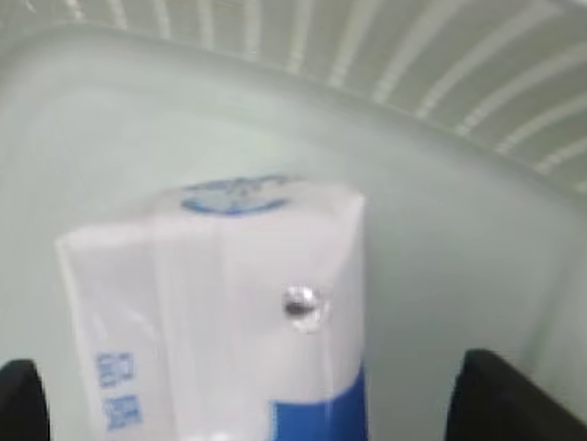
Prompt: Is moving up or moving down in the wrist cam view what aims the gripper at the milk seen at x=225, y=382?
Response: It's up.

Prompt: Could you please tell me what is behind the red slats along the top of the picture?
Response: The slats along the top are actually pale, whitish ones rather than red, and I can't clearly see what is behind them.

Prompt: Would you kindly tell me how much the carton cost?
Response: Sorry, I can't tell its price from the photo.

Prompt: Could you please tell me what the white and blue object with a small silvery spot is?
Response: It looks like a drink carton, with the silvery spot probably being its foil straw hole.

